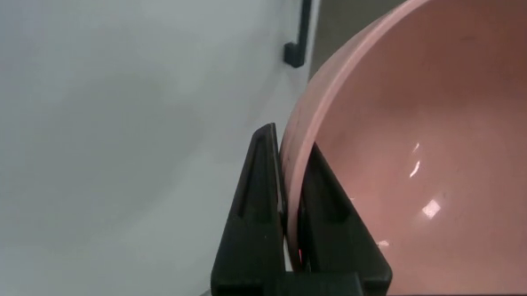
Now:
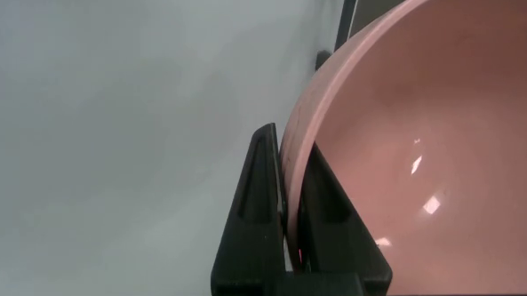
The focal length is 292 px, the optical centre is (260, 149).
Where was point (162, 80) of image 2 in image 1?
[134, 59]
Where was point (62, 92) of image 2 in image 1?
[37, 62]
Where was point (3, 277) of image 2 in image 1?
out of view
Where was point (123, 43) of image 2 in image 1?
[96, 19]
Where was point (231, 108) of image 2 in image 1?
[205, 94]
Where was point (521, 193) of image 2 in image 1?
[451, 157]
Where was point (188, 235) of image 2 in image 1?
[167, 223]
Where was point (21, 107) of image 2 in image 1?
out of view
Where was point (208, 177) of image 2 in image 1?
[184, 163]
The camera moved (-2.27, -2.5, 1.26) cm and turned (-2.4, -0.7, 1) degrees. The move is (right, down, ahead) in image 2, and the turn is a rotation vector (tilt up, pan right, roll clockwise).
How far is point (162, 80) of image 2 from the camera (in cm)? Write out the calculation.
Match in image 1: (134, 59)
Lens distortion: small
Corrected for the turn = (134, 59) rotated by (2.4, 0.7, -1) degrees = (135, 48)
Disparity in y = 48 - 80 = -32 px
Pixels from centre = 48 - 149 = -101 px
Depth = (focal length * move down - pixels from centre * move ahead) / disparity = (292 * (-2.5) - (-101) * 1.26) / (-32) = (-730 - (-127.26)) / (-32) = -602.74 / (-32) = 18.8 cm
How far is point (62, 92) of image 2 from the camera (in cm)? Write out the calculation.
Match in image 1: (37, 62)
Lens distortion: small
Corrected for the turn = (37, 62) rotated by (2.4, 0.7, -1) degrees = (38, 53)
Disparity in y = 53 - 92 = -39 px
Pixels from centre = 53 - 149 = -96 px
Depth = (focal length * move down - pixels from centre * move ahead) / disparity = (292 * (-2.5) - (-96) * 1.26) / (-39) = (-730 - (-120.96)) / (-39) = -609.04 / (-39) = 15.6 cm
